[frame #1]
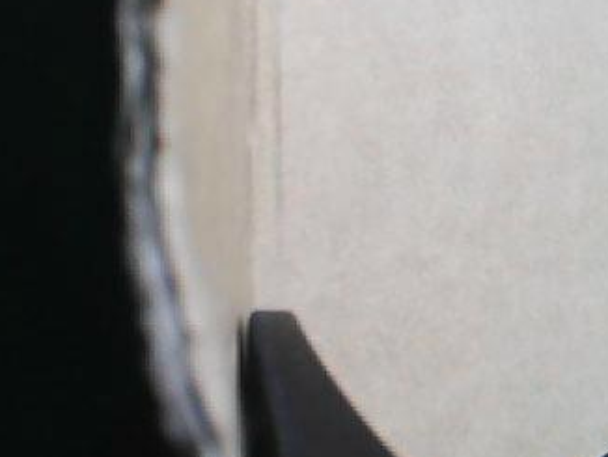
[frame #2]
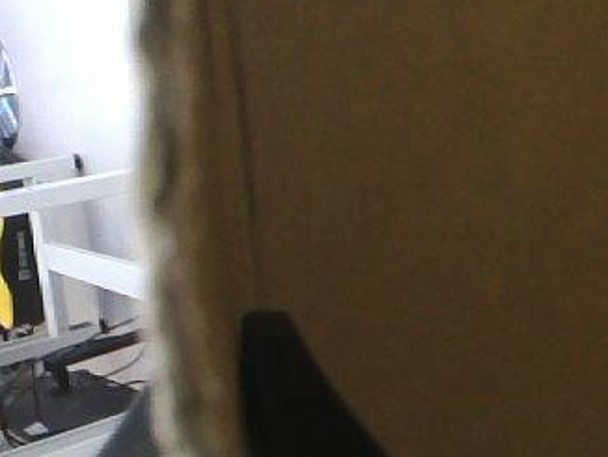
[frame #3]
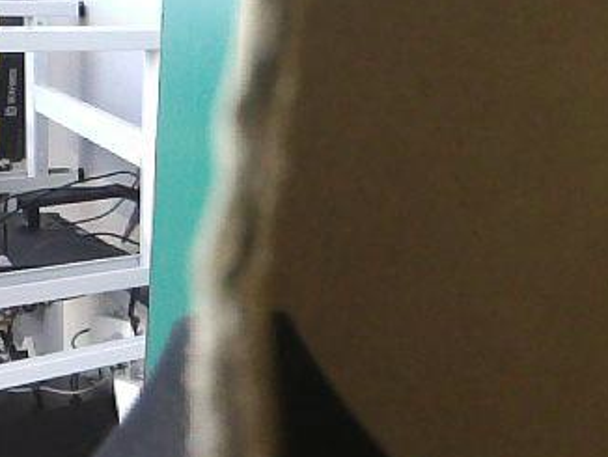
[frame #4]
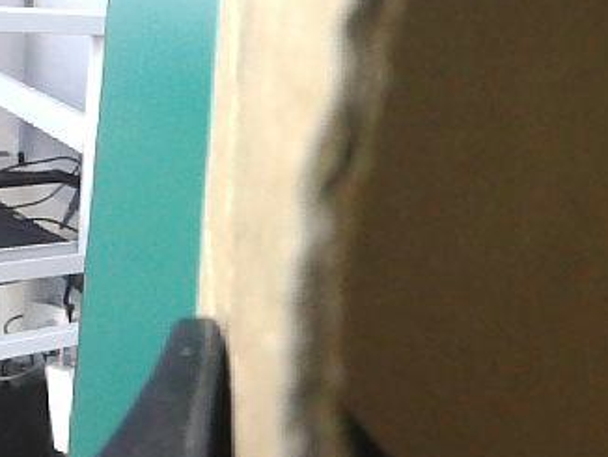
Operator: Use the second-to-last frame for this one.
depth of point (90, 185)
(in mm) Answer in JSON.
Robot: {"estimate_mm": 2761}
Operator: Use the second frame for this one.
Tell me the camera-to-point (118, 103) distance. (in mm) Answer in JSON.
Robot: {"estimate_mm": 2546}
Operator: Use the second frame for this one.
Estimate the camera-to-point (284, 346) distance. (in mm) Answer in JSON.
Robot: {"estimate_mm": 107}
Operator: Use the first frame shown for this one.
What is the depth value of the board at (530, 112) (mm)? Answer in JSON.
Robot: {"estimate_mm": 202}
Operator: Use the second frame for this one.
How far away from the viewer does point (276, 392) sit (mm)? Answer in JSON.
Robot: {"estimate_mm": 96}
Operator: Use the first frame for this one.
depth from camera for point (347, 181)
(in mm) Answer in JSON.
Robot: {"estimate_mm": 168}
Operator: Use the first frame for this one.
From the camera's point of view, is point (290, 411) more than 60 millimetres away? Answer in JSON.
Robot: {"estimate": true}
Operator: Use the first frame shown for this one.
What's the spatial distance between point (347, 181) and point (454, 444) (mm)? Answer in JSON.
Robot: {"estimate_mm": 68}
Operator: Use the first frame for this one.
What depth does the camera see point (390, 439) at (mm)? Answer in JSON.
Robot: {"estimate_mm": 189}
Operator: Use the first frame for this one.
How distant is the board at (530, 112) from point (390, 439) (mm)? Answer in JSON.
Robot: {"estimate_mm": 75}
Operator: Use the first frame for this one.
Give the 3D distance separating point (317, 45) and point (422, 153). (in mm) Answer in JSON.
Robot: {"estimate_mm": 36}
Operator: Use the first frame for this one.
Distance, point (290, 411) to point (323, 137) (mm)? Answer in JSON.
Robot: {"estimate_mm": 77}
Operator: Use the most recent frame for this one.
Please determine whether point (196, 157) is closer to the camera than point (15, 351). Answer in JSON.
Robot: {"estimate": true}
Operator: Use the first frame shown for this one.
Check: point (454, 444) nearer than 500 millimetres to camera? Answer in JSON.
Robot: {"estimate": true}
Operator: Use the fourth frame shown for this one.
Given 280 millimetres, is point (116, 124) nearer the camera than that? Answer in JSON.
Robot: {"estimate": false}
